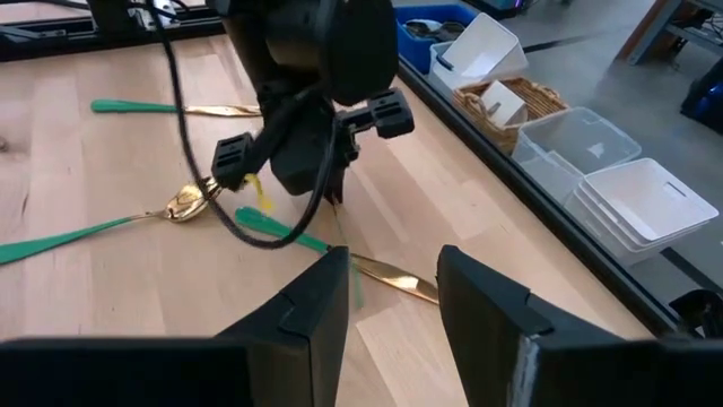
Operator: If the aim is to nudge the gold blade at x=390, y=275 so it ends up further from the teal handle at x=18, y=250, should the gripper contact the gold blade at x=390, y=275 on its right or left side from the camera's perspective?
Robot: Left
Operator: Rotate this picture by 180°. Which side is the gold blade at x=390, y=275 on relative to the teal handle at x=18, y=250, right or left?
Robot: Left
